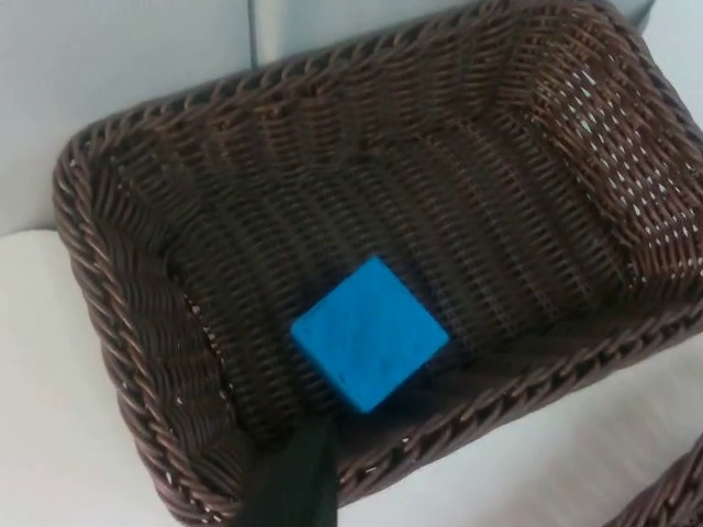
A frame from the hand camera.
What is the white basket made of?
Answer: The basket is dark brown, with a woven look.
From this vantage point, how far off is the blue cube at 370,333? A rough figure will do. Reply in plain English.
Answer: 280 millimetres from the camera.
please estimate depth for the spot at 467,293
A rough figure will do. Reply in plain English.
Answer: 345 millimetres or so.
Would you say the spot at 159,443 sits under 100 millimetres away from the camera?
Answer: no
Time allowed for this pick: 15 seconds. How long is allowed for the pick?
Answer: The pick is allowed 15 seconds.
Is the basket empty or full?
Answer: Neither, just one block inside.
Check: the spot at 135,473 nearer than 520 millimetres to camera?
Answer: yes
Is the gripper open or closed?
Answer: I can't tell, because only a dark, blurry part shows at the bottom edge.
